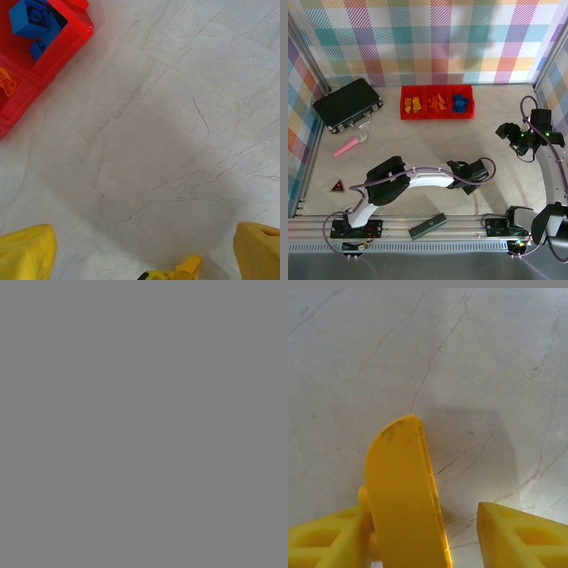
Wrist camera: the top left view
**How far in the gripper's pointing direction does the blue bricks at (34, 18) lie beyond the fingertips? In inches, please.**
Looks like 11.2 inches.

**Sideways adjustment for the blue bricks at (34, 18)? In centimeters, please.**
I'd say 14.3 centimeters to the left.

